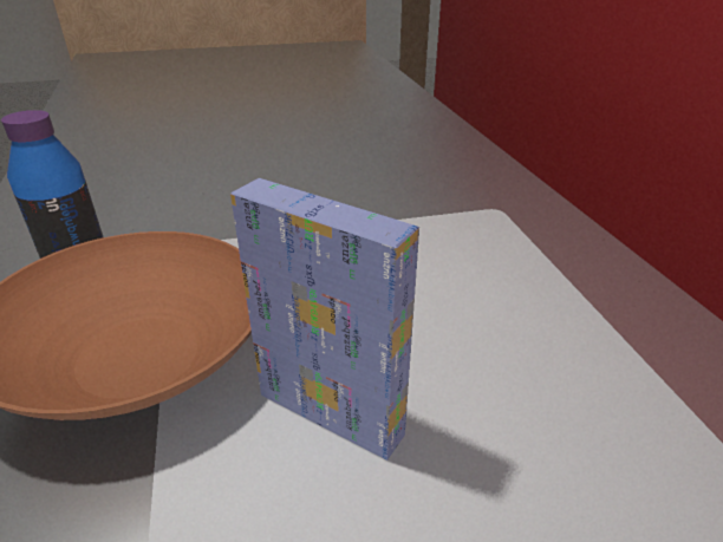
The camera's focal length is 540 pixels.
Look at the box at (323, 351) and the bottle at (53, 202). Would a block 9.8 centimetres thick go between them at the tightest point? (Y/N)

Y

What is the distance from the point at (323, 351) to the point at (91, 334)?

About 20.1 centimetres

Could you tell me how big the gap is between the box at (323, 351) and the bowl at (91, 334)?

About 0.5 centimetres

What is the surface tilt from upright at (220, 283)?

About 49 degrees

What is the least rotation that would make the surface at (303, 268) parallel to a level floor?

About 90 degrees

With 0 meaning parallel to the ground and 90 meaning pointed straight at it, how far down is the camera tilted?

About 34 degrees

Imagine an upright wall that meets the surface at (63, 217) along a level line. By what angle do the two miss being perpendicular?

About 90 degrees

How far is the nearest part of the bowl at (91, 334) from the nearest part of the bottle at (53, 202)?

About 2.2 centimetres

